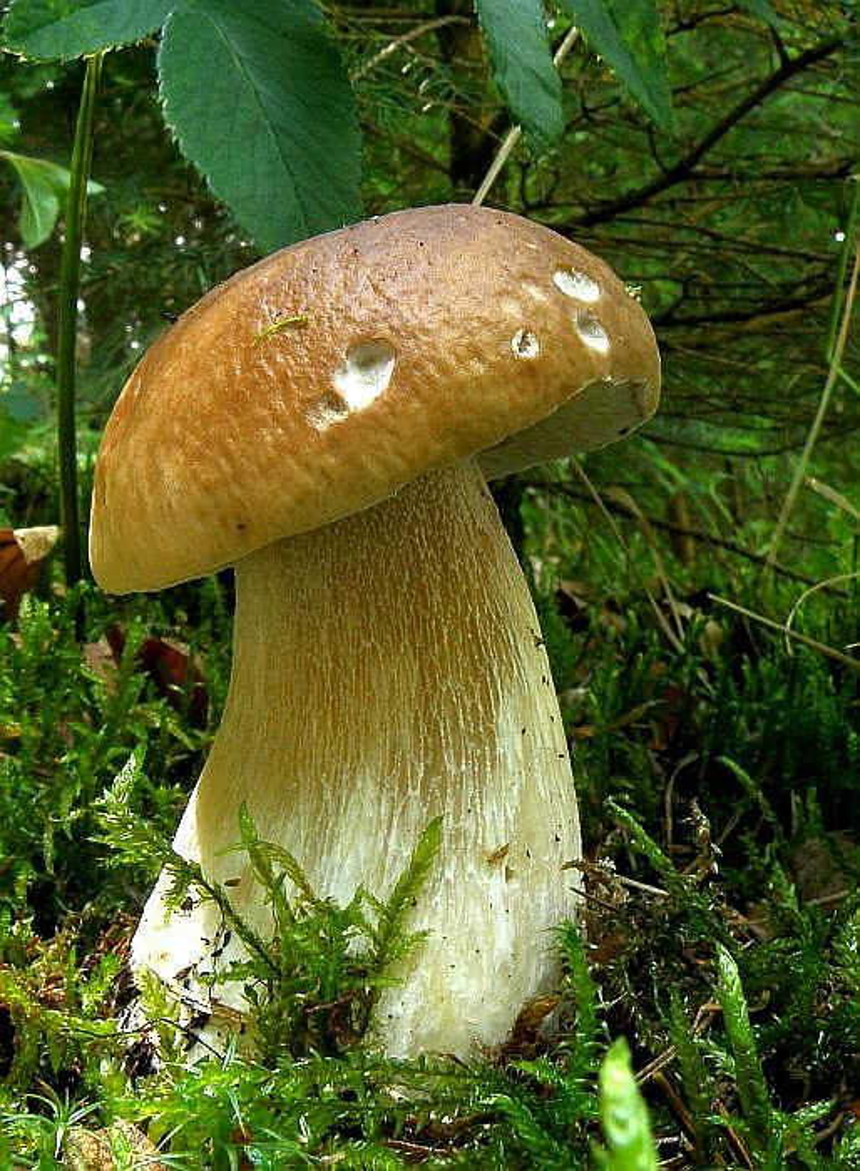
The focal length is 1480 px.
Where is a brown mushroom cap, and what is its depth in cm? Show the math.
Position in the image: (362, 385)
Edges: (96, 485), (623, 285)
Span in the image = √((623 − 96)² + (485 − 285)²) = 564 px
Physical span ≈ 9.8 cm
Depth = focal length × physical span ÷ span in the image = 1480 × 9.8 ÷ 564 = 25.7 cm
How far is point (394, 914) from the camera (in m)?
0.269
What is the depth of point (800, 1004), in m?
0.270
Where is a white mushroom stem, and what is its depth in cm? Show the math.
Position in the image: (395, 753)
Edges: (375, 507), (415, 1049)
Span in the image = √((415 − 375)² + (1049 − 507)²) = 543 px
Physical span ≈ 10.7 cm
Depth = focal length × physical span ÷ span in the image = 1480 × 10.7 ÷ 543 = 29.2 cm
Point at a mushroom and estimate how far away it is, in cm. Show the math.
Position in the image: (378, 588)
Edges: (378, 219), (378, 1043)
Span in the image = 1043 − 219 = 824 px
Physical span ≈ 15.4 cm
Depth = focal length × physical span ÷ span in the image = 1480 × 15.4 ÷ 824 = 27.7 cm
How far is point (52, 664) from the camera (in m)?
0.390
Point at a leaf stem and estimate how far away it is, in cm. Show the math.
Position in the image: (72, 315)
Edges: (67, 581), (87, 59)
Span in the image = √((87 − 67)² + (581 − 59)²) = 522 px
Physical span ≈ 13.6 cm
Depth = focal length × physical span ÷ span in the image = 1480 × 13.6 ÷ 522 = 38.6 cm
